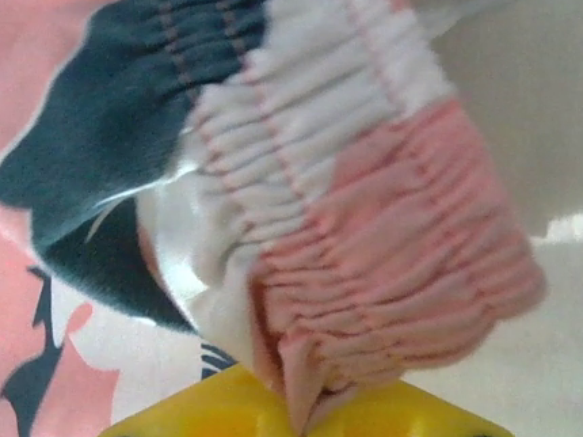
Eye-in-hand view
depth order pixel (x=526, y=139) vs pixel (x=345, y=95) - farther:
pixel (x=526, y=139)
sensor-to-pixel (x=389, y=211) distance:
2.8 inches
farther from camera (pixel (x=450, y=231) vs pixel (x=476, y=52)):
pixel (x=476, y=52)
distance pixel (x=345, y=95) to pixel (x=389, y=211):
0.6 inches
